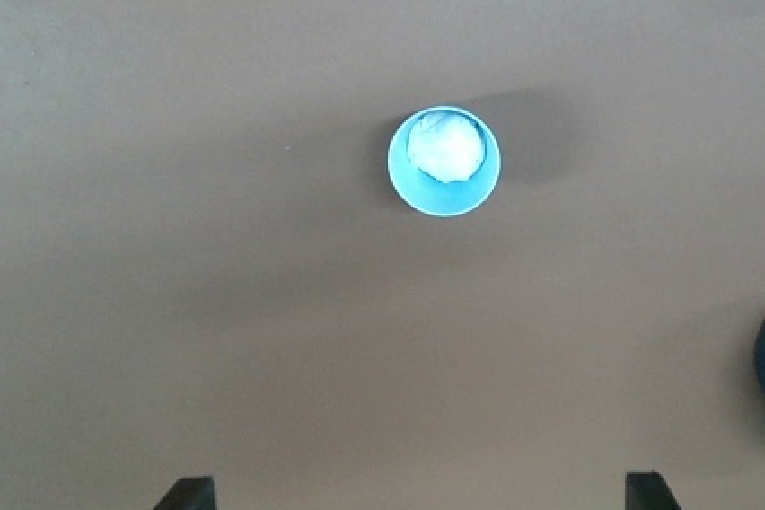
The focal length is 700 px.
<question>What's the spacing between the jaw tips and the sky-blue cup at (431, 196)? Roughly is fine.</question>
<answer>39 centimeters.</answer>
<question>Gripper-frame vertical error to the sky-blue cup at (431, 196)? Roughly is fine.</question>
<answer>4 centimeters up.</answer>
